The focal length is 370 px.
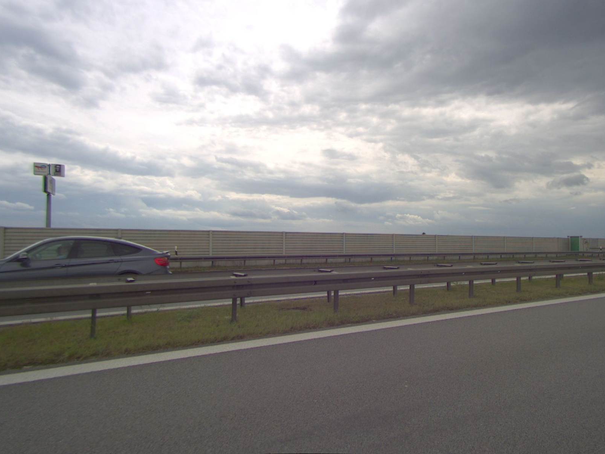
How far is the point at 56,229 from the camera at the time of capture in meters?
19.1

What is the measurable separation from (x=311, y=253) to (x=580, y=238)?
3802cm

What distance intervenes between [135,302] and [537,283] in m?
11.3

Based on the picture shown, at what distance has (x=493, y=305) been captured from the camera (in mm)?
7774

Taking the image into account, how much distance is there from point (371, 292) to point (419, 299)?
1.46 meters

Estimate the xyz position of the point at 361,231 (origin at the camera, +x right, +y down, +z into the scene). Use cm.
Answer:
(460, 35, 2880)

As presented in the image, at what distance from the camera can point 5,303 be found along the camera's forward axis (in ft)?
14.5

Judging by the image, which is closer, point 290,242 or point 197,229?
point 197,229

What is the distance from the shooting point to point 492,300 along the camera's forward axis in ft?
27.2

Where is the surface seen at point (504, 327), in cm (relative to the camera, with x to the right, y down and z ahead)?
(326, 156, 593)

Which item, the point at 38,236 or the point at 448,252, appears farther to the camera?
the point at 448,252

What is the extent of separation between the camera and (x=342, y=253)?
26.2 m

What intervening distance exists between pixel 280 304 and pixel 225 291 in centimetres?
226

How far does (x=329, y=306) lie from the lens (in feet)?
24.8

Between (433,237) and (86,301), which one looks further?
(433,237)

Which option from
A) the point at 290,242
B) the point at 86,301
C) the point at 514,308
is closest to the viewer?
the point at 86,301

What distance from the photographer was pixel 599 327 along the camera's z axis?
6107 mm

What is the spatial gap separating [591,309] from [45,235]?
2196 centimetres

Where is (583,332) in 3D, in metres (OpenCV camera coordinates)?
(4.38, 1.57, 5.69)

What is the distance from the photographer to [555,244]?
139 feet

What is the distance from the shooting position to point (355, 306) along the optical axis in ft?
24.5

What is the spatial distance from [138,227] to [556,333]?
66.7 ft

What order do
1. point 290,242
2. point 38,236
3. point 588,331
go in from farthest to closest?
1. point 290,242
2. point 38,236
3. point 588,331
